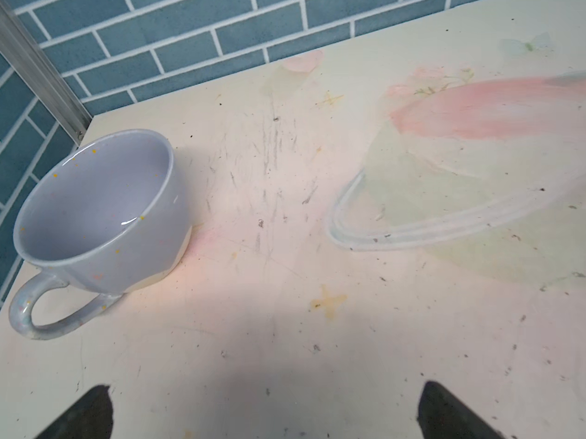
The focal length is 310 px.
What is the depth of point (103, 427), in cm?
8.6
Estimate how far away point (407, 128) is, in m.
0.28
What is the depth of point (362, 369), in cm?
17.7
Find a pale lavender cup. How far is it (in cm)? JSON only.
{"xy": [103, 206], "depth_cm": 26.9}
